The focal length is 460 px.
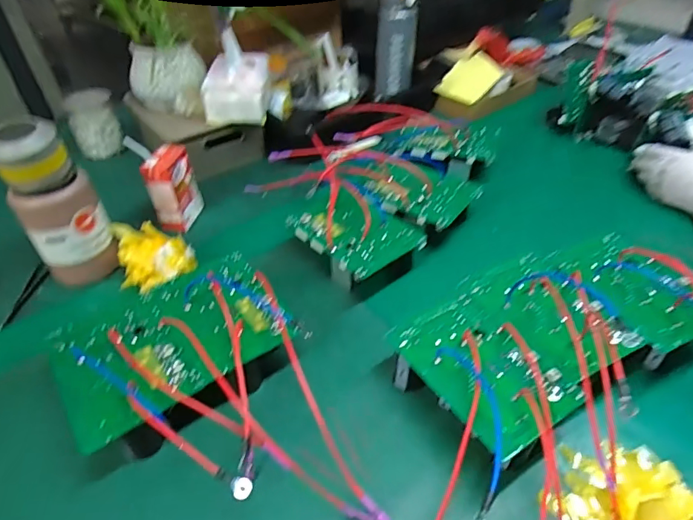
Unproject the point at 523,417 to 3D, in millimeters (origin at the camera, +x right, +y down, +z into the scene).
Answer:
(150, 133, 389)

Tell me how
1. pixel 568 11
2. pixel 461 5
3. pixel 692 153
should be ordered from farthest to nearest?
1. pixel 568 11
2. pixel 461 5
3. pixel 692 153

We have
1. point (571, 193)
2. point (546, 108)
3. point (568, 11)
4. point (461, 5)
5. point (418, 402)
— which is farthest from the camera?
point (568, 11)

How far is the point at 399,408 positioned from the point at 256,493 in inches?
6.01

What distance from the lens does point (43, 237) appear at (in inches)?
21.78

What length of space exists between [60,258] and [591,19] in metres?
1.39

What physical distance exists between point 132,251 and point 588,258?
56.0cm

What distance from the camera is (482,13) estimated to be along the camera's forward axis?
46.14 inches

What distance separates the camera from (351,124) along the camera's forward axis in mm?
766

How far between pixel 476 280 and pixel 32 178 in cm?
51.4

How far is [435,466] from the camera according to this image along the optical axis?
410mm

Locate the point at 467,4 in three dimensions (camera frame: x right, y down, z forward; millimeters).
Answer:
(297, -625, 1124)

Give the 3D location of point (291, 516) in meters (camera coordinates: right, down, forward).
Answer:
(-0.046, 0.216, 0.387)

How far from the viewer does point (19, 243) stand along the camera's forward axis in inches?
26.35

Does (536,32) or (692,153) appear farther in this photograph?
(536,32)

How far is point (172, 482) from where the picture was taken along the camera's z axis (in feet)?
1.33

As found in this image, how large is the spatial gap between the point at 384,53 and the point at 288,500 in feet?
2.60

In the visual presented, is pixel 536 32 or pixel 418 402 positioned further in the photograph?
pixel 536 32

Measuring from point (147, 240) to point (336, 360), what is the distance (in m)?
0.30

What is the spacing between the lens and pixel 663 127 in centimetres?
68.2

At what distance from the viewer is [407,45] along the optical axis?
88.0 cm

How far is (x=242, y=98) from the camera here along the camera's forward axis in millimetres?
729

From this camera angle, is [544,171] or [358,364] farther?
[544,171]
